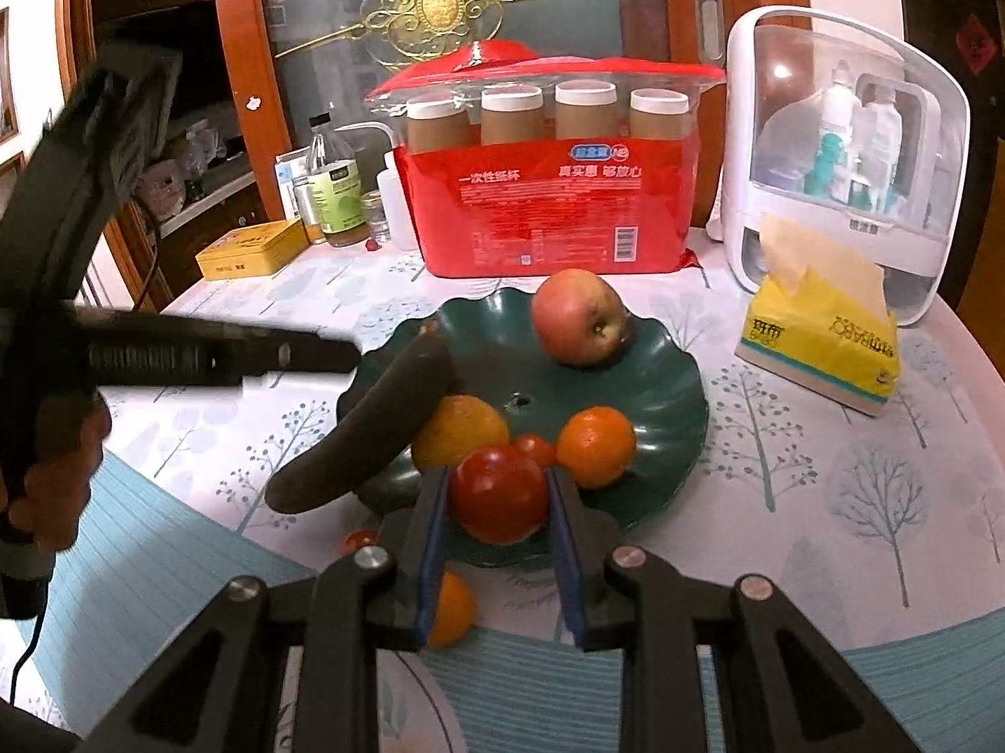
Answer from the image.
**Question:** Ignore everything else; how wide is the banana located at (363,429)?
**Answer:** 3.4 centimeters.

**Question:** How broad is the apple located at (580,317)?
**Answer:** 6.5 centimeters.

**Question:** Depth to the dark green scalloped plate located at (664,373), please.
**Answer:** 28.7 centimeters.

**Question:** Which lies at the greater depth: the apple located at (580,317) or the yellow tin located at (251,247)?
**Answer:** The yellow tin.

**Question:** Now find how far the red tomato located at (500,492) is from the banana located at (363,429).
**Answer:** 12.1 centimeters.

